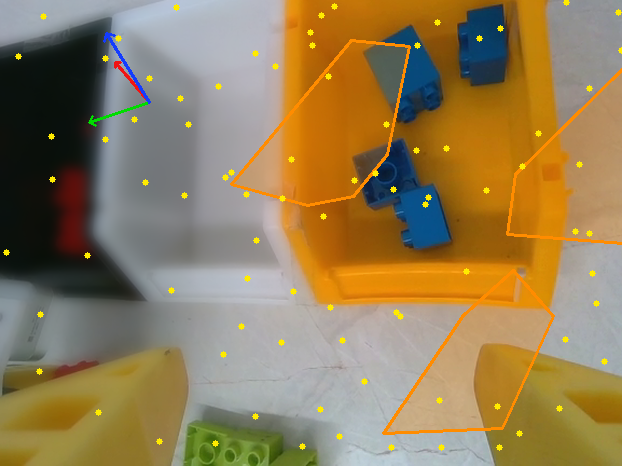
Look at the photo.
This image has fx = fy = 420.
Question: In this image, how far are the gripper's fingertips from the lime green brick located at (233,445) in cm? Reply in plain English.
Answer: It measures 20.8 cm.

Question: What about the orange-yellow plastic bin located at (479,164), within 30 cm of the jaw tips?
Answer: Yes

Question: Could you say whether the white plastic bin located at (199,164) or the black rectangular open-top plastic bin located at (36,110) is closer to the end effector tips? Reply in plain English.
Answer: It's the white plastic bin.

